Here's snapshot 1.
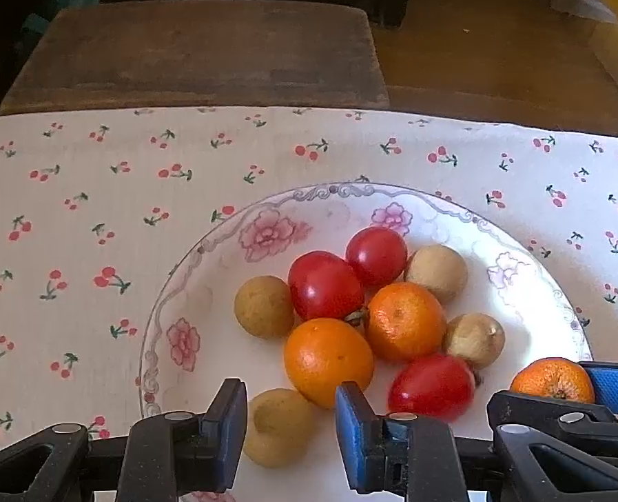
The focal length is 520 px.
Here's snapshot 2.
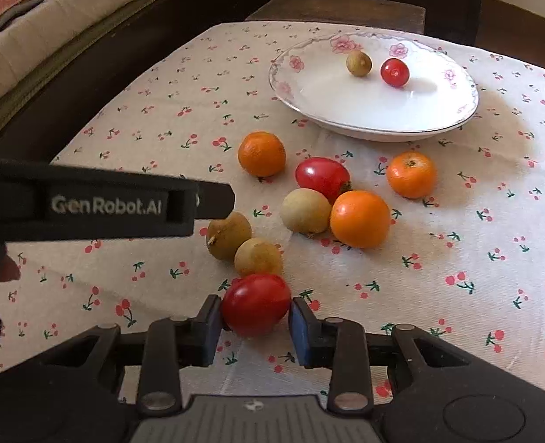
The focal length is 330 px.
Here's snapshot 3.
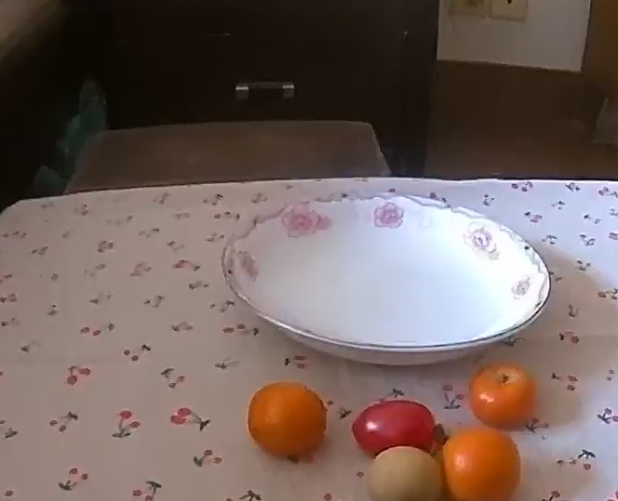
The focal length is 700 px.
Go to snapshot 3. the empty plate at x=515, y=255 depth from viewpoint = 422 mm.
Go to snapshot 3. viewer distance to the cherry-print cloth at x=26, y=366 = 352 mm.
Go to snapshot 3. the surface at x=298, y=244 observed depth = 449 mm.
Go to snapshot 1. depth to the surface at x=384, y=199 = 249 mm.
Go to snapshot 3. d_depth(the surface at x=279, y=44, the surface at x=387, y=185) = 524 mm.
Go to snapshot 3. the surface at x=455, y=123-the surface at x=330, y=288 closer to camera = The surface at x=330, y=288.
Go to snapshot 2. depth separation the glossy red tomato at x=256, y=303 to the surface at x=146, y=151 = 144 mm.
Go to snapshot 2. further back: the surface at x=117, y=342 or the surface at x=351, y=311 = The surface at x=351, y=311.
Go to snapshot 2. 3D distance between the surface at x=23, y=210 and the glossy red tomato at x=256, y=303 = 96 mm.
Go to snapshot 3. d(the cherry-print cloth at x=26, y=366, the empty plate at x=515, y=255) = 295 mm.
